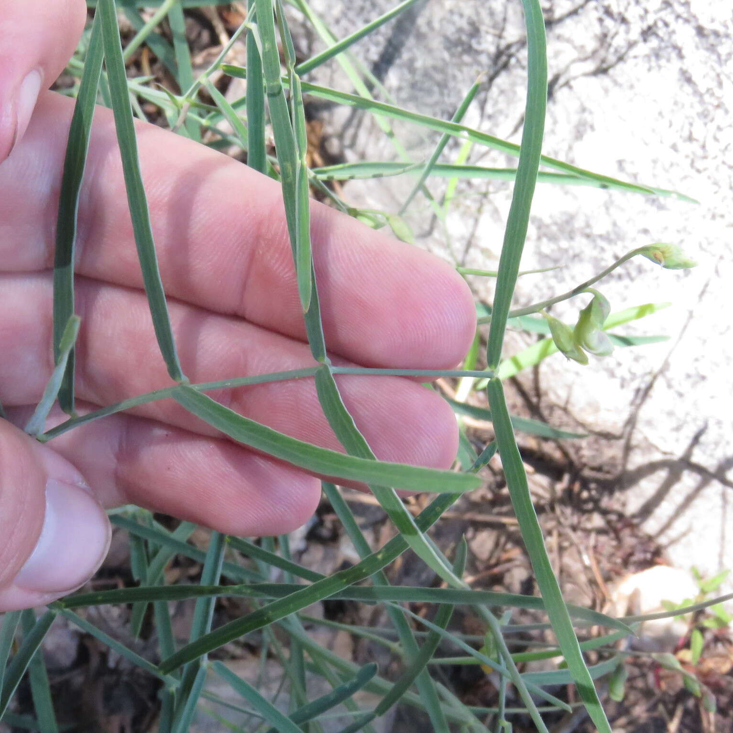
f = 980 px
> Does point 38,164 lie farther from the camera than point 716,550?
No
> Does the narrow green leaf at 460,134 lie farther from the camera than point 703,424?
No
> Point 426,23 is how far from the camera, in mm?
200 millimetres from the camera.
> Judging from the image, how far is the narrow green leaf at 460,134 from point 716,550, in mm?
approx 102 millimetres
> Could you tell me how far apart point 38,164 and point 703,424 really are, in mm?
The distance is about 130 millimetres.
